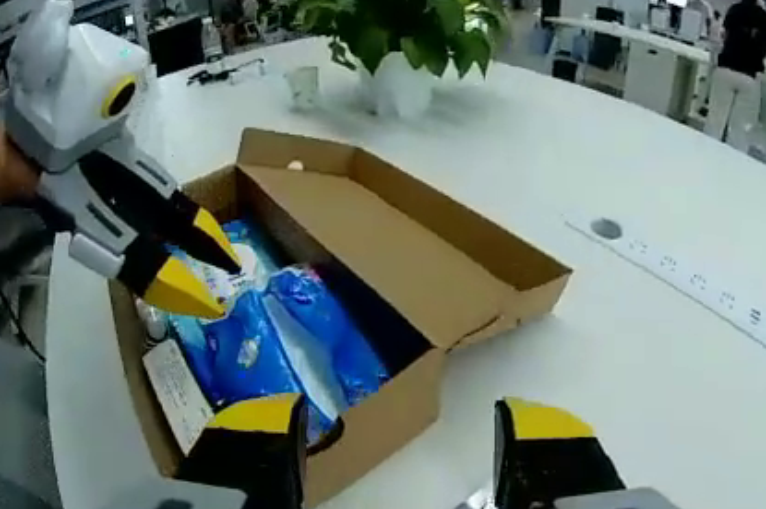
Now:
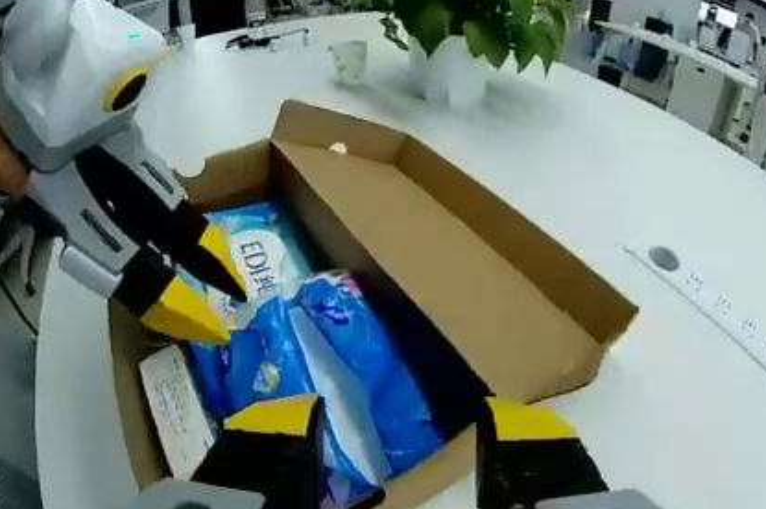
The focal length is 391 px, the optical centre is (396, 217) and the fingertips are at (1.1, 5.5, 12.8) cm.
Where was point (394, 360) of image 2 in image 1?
[350, 328]
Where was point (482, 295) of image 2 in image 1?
[425, 273]
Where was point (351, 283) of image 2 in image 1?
[312, 272]
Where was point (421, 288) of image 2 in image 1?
[372, 273]
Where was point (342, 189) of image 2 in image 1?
[301, 200]
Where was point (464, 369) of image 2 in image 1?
[412, 331]
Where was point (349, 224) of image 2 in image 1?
[309, 228]
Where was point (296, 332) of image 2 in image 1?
[269, 314]
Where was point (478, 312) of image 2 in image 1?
[420, 284]
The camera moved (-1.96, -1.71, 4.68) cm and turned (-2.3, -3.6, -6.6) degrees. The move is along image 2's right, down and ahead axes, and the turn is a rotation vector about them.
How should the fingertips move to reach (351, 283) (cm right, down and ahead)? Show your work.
In image 1: (312, 272)
Lens distortion: small
With the camera's turn undone = (312, 272) rotated by (2.3, 3.6, 6.6) degrees = (333, 247)
Shift in y = 247 − 283 = -36 px
Pixels from centre = 247 − 217 = 30 px
Depth = (focal length × move down − pixels from centre × move ahead) / shift = (391 × (-1.71) − 30 × 4.68) / (-36) = (-668.61 − 140.4) / (-36) = -809.01 / (-36) = 22.5 cm
Right of the camera = (x − centre x) × depth / focal length = (351 − 396) × 22.5 / 391 = -2.6 cm
Down from the camera = (y − centre y) × depth / focal length = (283 − 217) × 22.5 / 391 = 3.8 cm
From the fingertips = (right, down, depth) − fingertips = (-2.6, 3.8, 22.5) − (1.1, 5.5, 12.8) = (-3.7, -1.7, 9.7) cm
Would the fingertips close on that exact spot? no
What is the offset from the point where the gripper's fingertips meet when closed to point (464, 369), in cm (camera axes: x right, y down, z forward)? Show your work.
In image 1: (412, 331)
Lens distortion: too large to triangulate
Depth by eye ≈ 16.5 cm
Right of the camera ≈ 3.1 cm
Down from the camera ≈ 6.9 cm
From the fingertips = (right, down, depth) − fingertips = (3.1, 6.9, 16.5) − (1.1, 5.5, 12.8) = (2.0, 1.4, 3.7) cm
Would the fingertips close on that exact spot? no
